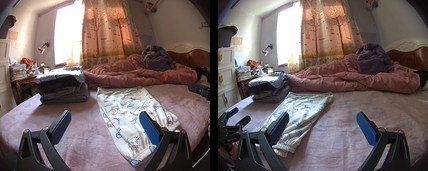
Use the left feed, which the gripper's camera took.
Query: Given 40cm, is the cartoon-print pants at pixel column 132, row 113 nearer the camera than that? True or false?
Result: True
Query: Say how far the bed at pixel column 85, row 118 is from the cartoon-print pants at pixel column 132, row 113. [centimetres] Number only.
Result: 15.1
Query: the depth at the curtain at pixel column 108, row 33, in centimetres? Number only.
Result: 119.8
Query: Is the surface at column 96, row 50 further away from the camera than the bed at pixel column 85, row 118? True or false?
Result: True
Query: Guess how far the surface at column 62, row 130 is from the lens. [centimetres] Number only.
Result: 7.7
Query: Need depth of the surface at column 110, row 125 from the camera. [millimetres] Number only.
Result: 205
